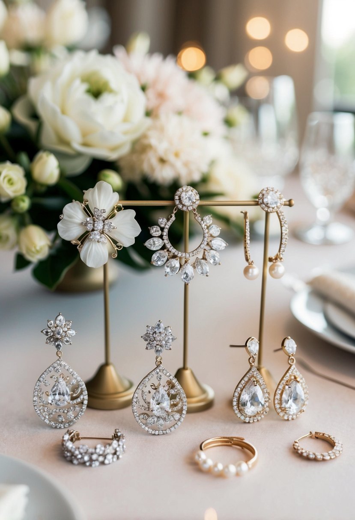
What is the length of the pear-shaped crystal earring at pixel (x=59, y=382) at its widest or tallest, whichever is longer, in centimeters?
5.9

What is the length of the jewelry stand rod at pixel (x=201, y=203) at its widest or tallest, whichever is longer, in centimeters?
8.8

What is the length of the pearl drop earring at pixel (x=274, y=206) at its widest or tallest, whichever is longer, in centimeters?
4.6

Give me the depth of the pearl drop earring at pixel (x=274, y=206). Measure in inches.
16.8

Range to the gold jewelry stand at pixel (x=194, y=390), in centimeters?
45.1

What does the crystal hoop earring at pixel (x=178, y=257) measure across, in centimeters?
4.1

